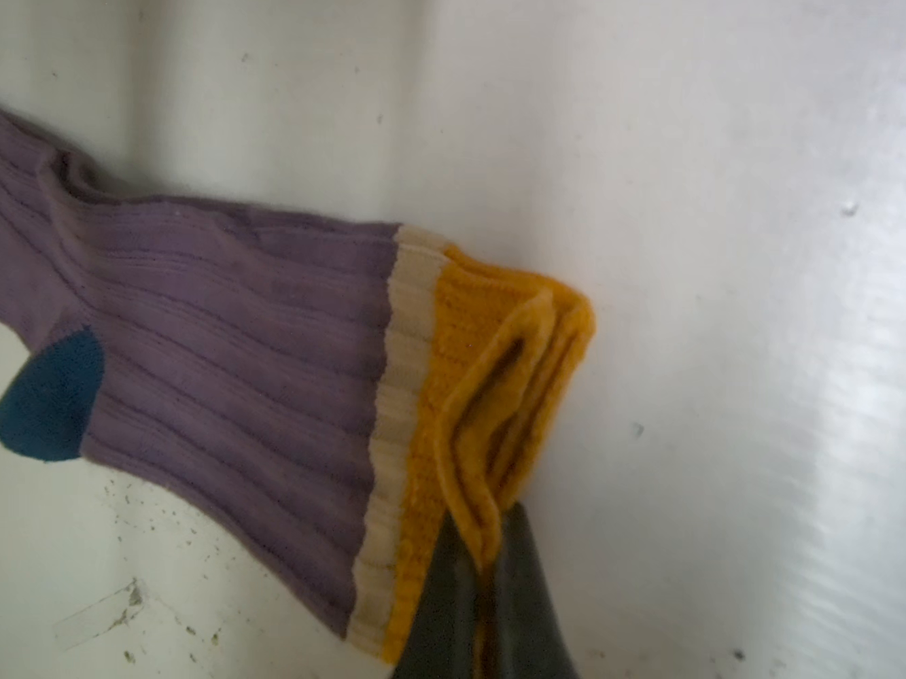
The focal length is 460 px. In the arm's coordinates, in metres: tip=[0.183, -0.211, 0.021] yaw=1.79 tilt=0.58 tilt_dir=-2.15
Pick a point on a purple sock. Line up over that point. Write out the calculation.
Purple sock: at (229, 351)
Going straight down, the gripper lands at: (509, 497)
Gap right in the picture: about -0.082 m
Gap up in the picture: about 0.028 m
Picture right, in the arm's axes = (cos(yaw), sin(yaw)) = (cos(1.79), sin(1.79)) = (-0.217, 0.976)
Picture up, in the arm's axes = (-sin(yaw), cos(yaw)) = (-0.976, -0.217)
Move = gap right * picture right + gap up * picture up = -0.082 * (-0.217, 0.976) + 0.028 * (-0.976, -0.217) = (-0.010, -0.086) m
Target = tip + move = (0.183, -0.211) + (-0.010, -0.086) = (0.173, -0.297) m
Length of the move = sqrt((-0.010)^2 + (-0.086)^2) = 0.087 m
Lined up before the move (within 0.02 m)? 0.087 >= 0.02, so no
